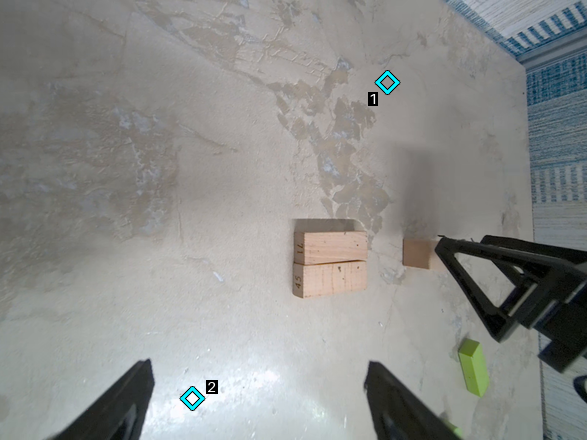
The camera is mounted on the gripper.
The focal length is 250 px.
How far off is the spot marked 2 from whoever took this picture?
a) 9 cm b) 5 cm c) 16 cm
c) 16 cm

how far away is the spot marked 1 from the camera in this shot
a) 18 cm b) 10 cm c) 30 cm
c) 30 cm

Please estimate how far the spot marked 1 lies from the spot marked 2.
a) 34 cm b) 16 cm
a) 34 cm

